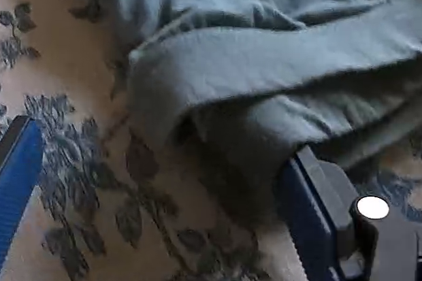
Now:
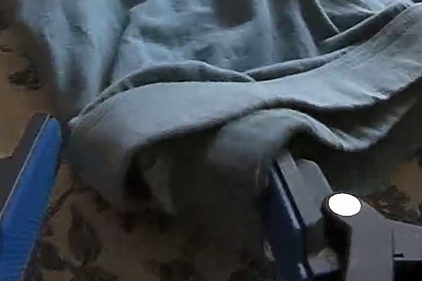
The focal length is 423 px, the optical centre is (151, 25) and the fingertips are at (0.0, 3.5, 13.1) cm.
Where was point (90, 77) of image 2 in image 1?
[151, 6]
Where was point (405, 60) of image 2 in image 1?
out of view
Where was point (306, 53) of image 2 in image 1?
out of view
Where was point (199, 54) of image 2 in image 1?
out of view
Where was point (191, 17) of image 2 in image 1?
out of view
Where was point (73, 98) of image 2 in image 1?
[135, 26]
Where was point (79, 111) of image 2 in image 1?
[140, 44]
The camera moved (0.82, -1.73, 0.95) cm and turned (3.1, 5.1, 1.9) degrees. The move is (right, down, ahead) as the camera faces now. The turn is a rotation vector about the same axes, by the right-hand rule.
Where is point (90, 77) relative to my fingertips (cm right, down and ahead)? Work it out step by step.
Same point in image 1: (151, 6)
Lens distortion: small
Corrected for the turn = (151, 6) rotated by (-3.1, -5.1, -1.9) degrees = (113, 30)
Disparity in y = 30 - 77 = -47 px
Pixels from centre = 30 - 25 = 5 px
Depth = (focal length * move down - pixels from centre * move ahead) / disparity = (423 * (-1.73) - 5 * 0.95) / (-47) = (-731.79 - 4.75) / (-47) = -736.54 / (-47) = 15.7 cm
Right of the camera = (x - centre x) * depth / focal length = (90 - 151) * 15.7 / 423 = -2.3 cm
Down from the camera = (y - centre y) * depth / focal length = (77 - 25) * 15.7 / 423 = 1.9 cm
Offset = (right, down, depth) - fingertips = (-2.3, 1.9, 15.7) - (0.0, 3.5, 13.1) = (-2.3, -1.6, 2.6) cm
Would the fingertips close on that exact spot? no
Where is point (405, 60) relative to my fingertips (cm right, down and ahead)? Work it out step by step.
Same point in image 1: out of view, so can't triangulate
Estimated depth: about 14.5 cm
Right of the camera: about 10.0 cm
Down from the camera: about 1.4 cm
Offset = (right, down, depth) - fingertips = (10.0, 1.4, 14.5) - (0.0, 3.5, 13.1) = (10.0, -2.1, 1.4) cm
Would the fingertips close on that exact spot? no
